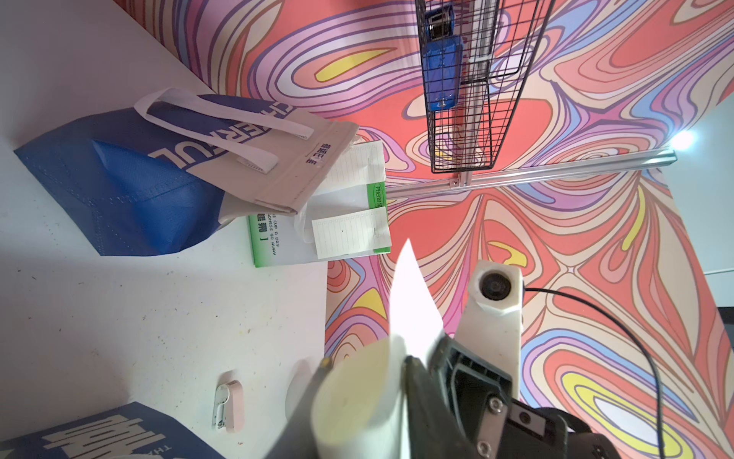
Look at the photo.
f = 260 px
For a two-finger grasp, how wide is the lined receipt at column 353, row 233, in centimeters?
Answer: about 7.1 centimeters
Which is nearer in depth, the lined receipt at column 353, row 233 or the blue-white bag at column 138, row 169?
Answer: the blue-white bag
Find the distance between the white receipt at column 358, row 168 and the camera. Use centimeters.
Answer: about 47.6 centimeters
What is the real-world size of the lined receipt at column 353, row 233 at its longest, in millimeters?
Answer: about 136 millimeters
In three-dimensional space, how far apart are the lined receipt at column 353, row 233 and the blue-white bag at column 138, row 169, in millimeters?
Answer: about 314 millimeters
